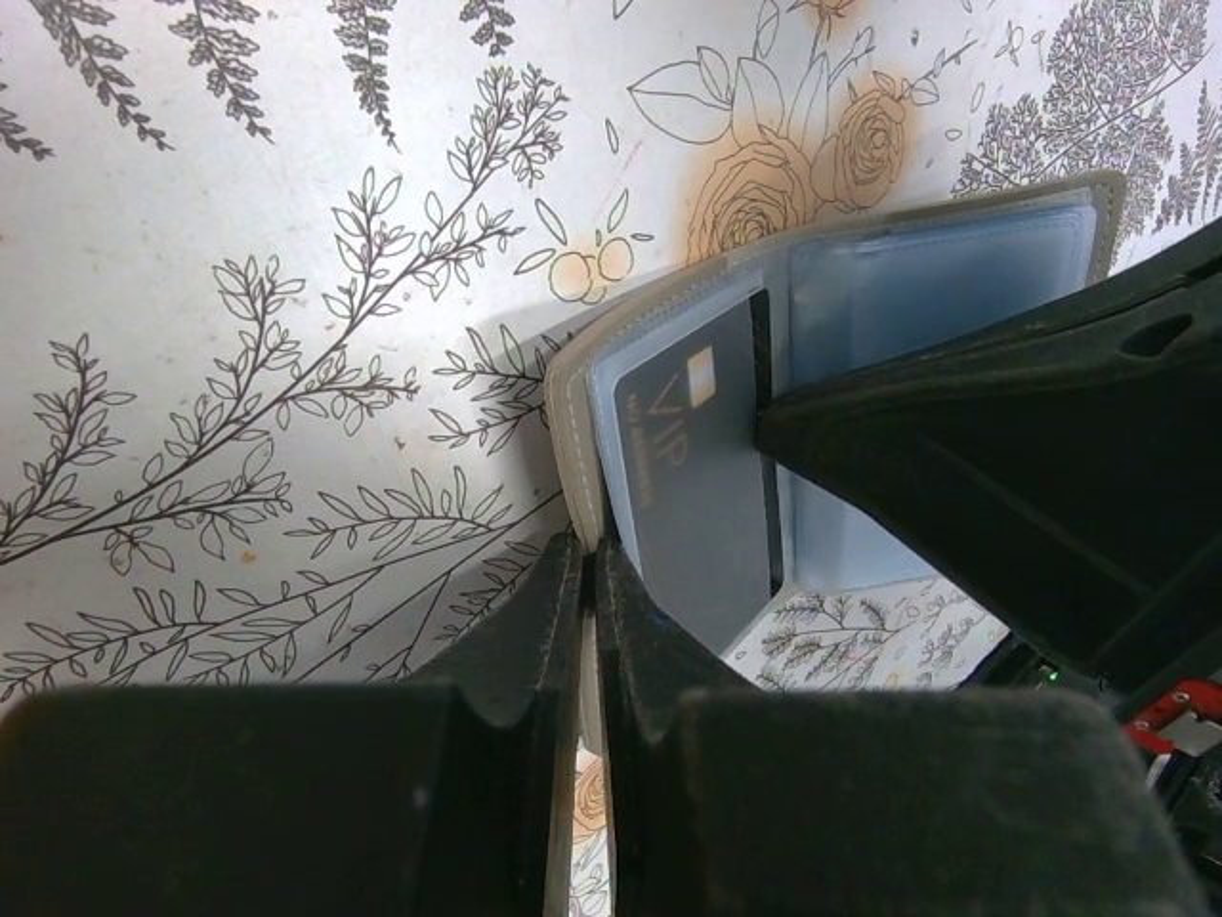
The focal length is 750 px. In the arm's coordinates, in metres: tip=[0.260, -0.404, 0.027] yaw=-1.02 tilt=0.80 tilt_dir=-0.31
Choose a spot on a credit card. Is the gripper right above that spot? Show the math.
Credit card: at (697, 480)
Where the gripper would land: (558, 537)
Offset right in the picture ≈ 0.027 m
Offset up in the picture ≈ 0.010 m
Picture right, in the arm's axes = (cos(yaw), sin(yaw)) = (cos(-1.02), sin(-1.02)) = (0.523, -0.852)
Picture up, in the arm's axes = (-sin(yaw), cos(yaw)) = (0.852, 0.523)
Move = offset right × picture right + offset up × picture up = 0.027 × (0.523, -0.852) + 0.010 × (0.852, 0.523) = (0.023, -0.018) m
Goal = tip + move = (0.260, -0.404) + (0.023, -0.018) = (0.283, -0.422) m
Length of the move = √(0.023² + (-0.018)²) = 0.029 m
Lined up (within 0.02 m)? 0.029 ≥ 0.02, so no
